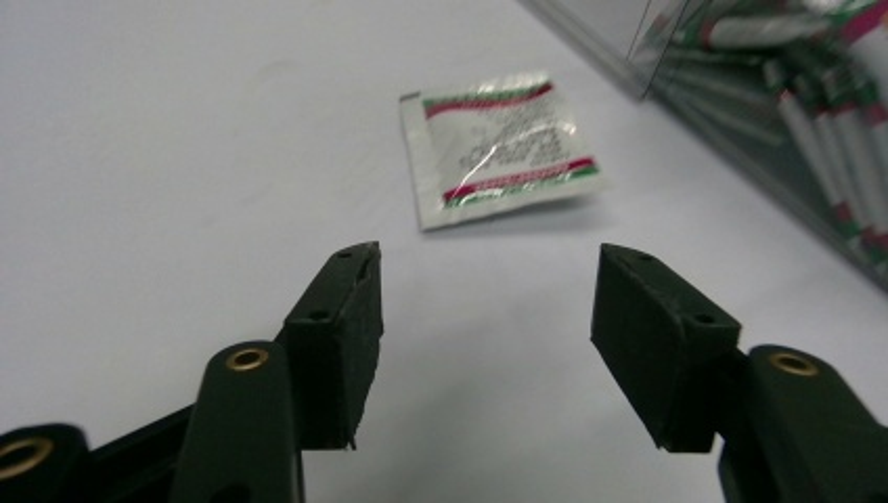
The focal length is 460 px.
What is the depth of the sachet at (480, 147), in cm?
18.8
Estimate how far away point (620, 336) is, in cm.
8.9
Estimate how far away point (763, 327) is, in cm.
15.1
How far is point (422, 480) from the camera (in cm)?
11.8
